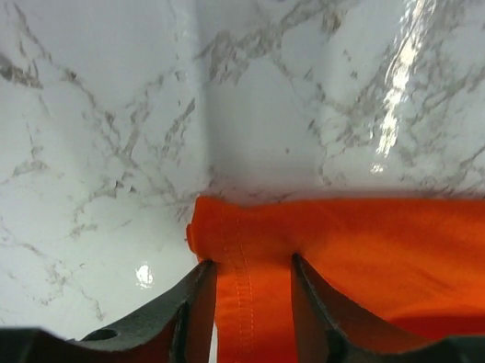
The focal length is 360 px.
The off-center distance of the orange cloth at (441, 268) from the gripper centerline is 7.5 centimetres right.
